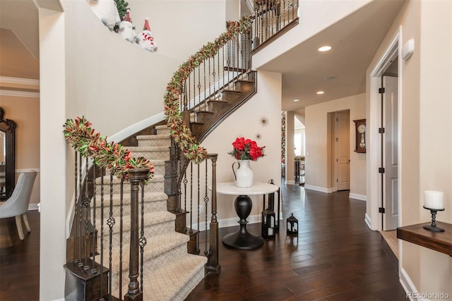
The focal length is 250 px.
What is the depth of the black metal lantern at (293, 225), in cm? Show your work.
Opposite edges: (292, 212), (292, 236)
Actual size ~ 34.6 cm
Size in the image = 236 - 212 = 24 px
Distance from the camera = focal length * actual size / size in the image = 250 * 34.6 / 24 = 360.4 cm
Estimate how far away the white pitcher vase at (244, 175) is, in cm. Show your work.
Opposite edges: (242, 160), (242, 187)
Actual size ~ 37.1 cm
Size in the image = 187 - 160 = 27 px
Distance from the camera = focal length * actual size / size in the image = 250 * 37.1 / 27 = 343.5 cm
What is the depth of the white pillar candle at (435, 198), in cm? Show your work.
Opposite edges: (423, 200), (443, 200)
Actual size ~ 13.1 cm
Size in the image = 443 - 423 = 20 px
Distance from the camera = focal length * actual size / size in the image = 250 * 13.1 / 20 = 163.8 cm
